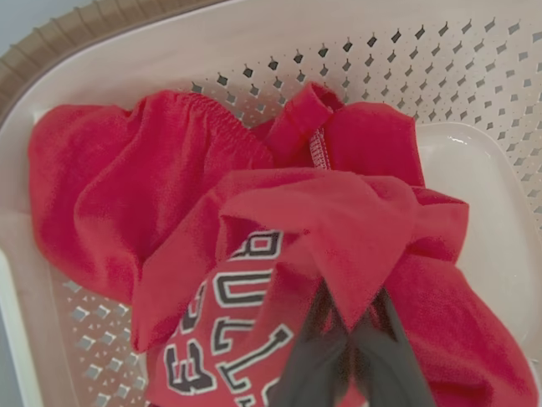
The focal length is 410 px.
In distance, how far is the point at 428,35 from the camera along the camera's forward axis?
7.22 inches

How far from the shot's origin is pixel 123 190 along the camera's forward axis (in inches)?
6.91

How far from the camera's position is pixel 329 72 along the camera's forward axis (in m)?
0.19

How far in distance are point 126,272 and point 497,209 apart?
0.695 feet

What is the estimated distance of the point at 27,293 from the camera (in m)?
0.17

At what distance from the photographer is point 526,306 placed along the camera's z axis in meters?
0.22

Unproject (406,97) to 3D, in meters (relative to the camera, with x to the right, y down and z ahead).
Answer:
(0.077, -0.061, 0.223)

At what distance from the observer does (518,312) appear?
225mm

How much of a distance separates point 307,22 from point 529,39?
0.355ft

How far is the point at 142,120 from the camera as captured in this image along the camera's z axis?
0.18 meters

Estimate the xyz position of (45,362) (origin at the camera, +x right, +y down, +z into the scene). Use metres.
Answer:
(-0.082, 0.059, 0.169)

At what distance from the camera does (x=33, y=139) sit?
0.17 meters

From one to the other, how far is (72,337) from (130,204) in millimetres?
59

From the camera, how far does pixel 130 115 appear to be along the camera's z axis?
0.585 ft

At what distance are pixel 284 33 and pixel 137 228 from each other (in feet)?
0.32

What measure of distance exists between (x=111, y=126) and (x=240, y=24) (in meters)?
0.06

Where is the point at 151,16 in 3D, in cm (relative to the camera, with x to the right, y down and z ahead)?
(-4.1, -6.5, 15.3)
